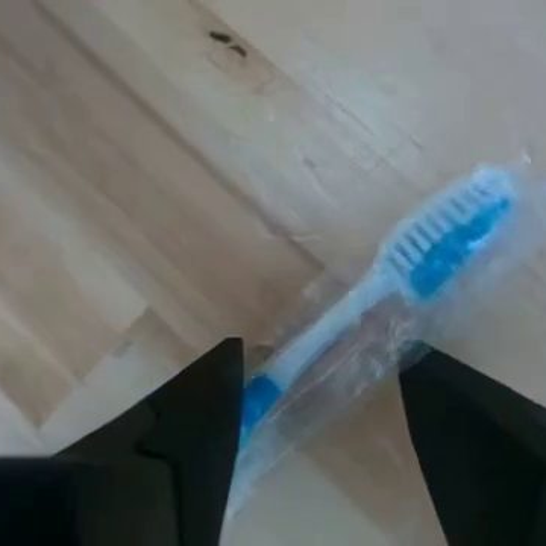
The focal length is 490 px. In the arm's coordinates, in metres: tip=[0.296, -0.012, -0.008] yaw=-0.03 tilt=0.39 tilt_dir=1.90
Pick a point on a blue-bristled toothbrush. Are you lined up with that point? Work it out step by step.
Blue-bristled toothbrush: at (436, 240)
Spot straight below the gripper: (325, 355)
Gap right in the picture ≈ 0.023 m
Gap up in the picture ≈ 0.026 m
Picture right, in the arm's axes = (cos(yaw), sin(yaw)) = (cos(-0.03), sin(-0.03)) = (1.000, -0.030)
Picture up, in the arm's axes = (-sin(yaw), cos(yaw)) = (0.030, 1.000)
Move = gap right * picture right + gap up * picture up = 0.023 * (1.000, -0.030) + 0.026 * (0.030, 1.000) = (0.024, 0.025) m
Target = tip + move = (0.296, -0.012) + (0.024, 0.025) = (0.320, 0.013) m
Length of the move = sqrt(0.024^2 + 0.025^2) = 0.035 m
Lined up (within 0.02 m)? 0.035 >= 0.02, so no
